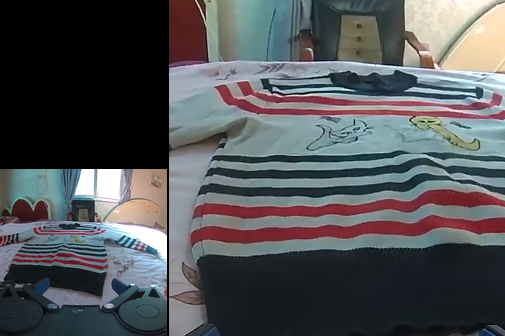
Prompt: Would the surface at (x=501, y=256) be farther from the viewpoint than the surface at (x=375, y=4)? Answer yes or no.
Response: no

Prompt: If you stretched a string from the surface at (x=375, y=4) straight to the surface at (x=238, y=167), how long would it be? (Unit: cm)
Response: around 153.6 cm

Prompt: Which is the more distant of the surface at (x=314, y=296) and the surface at (x=180, y=245)?
Response: the surface at (x=180, y=245)

